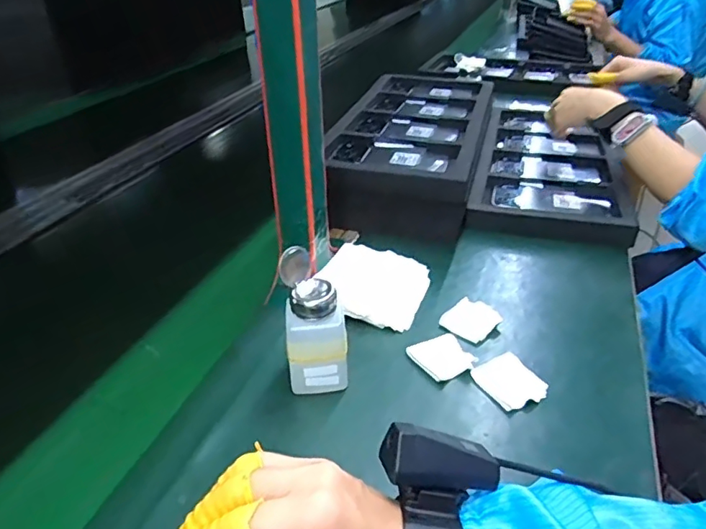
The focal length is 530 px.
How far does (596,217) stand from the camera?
714mm

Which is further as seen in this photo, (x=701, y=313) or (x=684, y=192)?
(x=701, y=313)

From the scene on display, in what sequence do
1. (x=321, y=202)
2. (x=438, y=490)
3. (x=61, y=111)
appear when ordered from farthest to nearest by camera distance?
(x=61, y=111) > (x=321, y=202) > (x=438, y=490)

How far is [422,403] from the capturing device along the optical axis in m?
0.483

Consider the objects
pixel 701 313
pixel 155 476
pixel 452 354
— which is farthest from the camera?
pixel 701 313

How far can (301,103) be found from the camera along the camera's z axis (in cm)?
49.6

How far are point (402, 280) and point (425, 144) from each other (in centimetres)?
25.1

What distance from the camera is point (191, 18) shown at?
78.4 centimetres

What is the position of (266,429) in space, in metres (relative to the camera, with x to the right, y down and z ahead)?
(-0.075, 0.144, 0.461)

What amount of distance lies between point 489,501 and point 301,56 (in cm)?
38.5

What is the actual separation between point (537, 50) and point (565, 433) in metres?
1.299

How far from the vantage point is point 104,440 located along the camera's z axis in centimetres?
42.8

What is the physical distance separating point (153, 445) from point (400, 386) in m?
0.220

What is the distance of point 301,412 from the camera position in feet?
1.561

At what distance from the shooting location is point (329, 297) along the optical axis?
0.452 m

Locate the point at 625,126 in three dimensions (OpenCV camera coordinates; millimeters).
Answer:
(360, -183, 700)

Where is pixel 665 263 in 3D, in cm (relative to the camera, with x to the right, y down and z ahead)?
(56.0, -0.2, 94.9)

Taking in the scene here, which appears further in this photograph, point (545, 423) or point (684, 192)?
point (684, 192)

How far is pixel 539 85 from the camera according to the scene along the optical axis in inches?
48.64

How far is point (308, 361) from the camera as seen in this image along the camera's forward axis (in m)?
0.456

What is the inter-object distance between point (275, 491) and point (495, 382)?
265 mm

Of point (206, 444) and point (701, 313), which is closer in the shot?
point (206, 444)

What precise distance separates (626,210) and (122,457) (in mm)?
642
